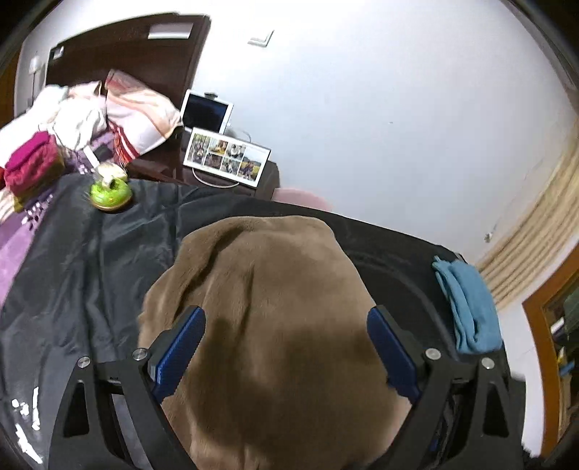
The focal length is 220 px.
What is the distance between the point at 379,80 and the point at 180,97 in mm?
857

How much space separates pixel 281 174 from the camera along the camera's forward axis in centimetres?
100.4

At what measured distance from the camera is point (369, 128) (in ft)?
2.570

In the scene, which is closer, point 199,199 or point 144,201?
point 144,201

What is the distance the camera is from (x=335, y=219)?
1.548 ft

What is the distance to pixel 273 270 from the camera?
19.5 cm

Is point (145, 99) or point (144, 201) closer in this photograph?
point (144, 201)

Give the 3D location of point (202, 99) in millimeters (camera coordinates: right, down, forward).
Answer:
(-310, -552, 658)

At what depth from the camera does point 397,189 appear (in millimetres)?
929

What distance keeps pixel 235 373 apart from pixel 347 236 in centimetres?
36.8

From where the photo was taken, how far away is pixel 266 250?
20.8cm

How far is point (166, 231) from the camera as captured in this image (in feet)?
0.938

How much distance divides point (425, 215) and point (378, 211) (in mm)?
269

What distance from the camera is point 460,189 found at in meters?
0.833

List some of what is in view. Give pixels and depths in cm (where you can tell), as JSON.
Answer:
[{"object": "black sheet", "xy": [91, 260]}, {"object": "blue folded cloth", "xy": [470, 307], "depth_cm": 37.1}, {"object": "green toy", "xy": [110, 192], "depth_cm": 25.3}, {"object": "folded brown fleece garment", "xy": [275, 318], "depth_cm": 16.5}]

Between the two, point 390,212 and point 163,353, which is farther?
point 390,212

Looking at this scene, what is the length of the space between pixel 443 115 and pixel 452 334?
0.865 meters

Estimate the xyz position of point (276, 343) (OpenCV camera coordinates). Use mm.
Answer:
(-6, 71, 151)
